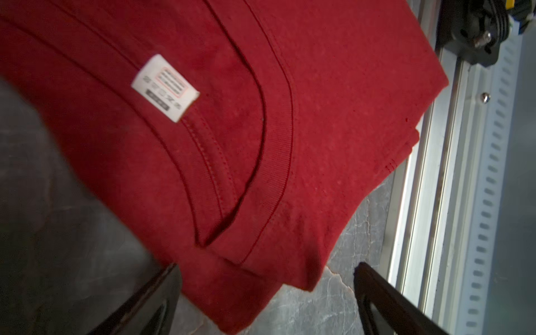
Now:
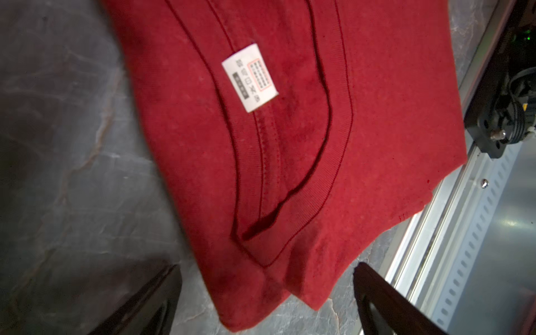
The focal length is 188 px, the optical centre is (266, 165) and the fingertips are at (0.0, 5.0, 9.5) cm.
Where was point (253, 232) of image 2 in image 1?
[215, 234]
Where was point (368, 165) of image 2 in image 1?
[326, 128]
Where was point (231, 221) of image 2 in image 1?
[193, 231]
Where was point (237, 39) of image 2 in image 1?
[137, 57]
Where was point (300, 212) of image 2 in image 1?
[264, 200]
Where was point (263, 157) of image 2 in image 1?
[206, 159]
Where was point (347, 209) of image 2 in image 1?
[319, 180]
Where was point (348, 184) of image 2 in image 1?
[310, 155]
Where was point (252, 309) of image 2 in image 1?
[243, 308]
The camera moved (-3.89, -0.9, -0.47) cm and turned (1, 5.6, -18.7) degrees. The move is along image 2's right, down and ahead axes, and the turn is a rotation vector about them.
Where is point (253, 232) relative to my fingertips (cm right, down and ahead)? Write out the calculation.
In image 1: (215, 234)
Lens distortion: small
With the camera's turn undone = (215, 234) rotated by (-1, -5.6, 18.7) degrees = (173, 216)
Shift in x = 173 − 253 = -80 px
Pixels from centre = 173 − 266 = -93 px
Depth = (focal length × move right − pixels from centre × move ahead) ÷ shift = (188 × (-3.89) − (-93) × (-0.47)) ÷ (-80) = (-731.32 − 43.71) ÷ (-80) = -775.03 ÷ (-80) = 9.7 cm
Right of the camera ≈ -0.7 cm
Down from the camera ≈ 3.2 cm
From the fingertips = (right, down, depth) − fingertips = (-0.7, 3.2, 9.7) − (0.0, 5.0, 9.5) = (-0.7, -1.8, 0.2) cm
Between the fingers? maybe
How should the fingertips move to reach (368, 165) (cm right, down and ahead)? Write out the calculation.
In image 1: (326, 128)
Lens distortion: small
With the camera's turn undone = (326, 128) rotated by (-1, -5.6, 18.7) degrees = (314, 150)
Shift in x = 314 − 368 = -54 px
Pixels from centre = 314 − 266 = 48 px
Depth = (focal length × move right − pixels from centre × move ahead) ÷ shift = (188 × (-3.89) − 48 × (-0.47)) ÷ (-54) = (-731.32 − (-22.56)) ÷ (-54) = -708.76 ÷ (-54) = 13.1 cm
Right of the camera = (x − centre x) × depth ÷ focal length = (368 − 266) × 13.1 ÷ 188 = 7.1 cm
Down from the camera = (y − centre y) × depth ÷ focal length = (165 − 165) × 13.1 ÷ 188 = 0.0 cm
From the fingertips = (right, down, depth) − fingertips = (7.1, 0.0, 13.1) − (0.0, 5.0, 9.5) = (7.1, -5.0, 3.6) cm
Between the fingers? no
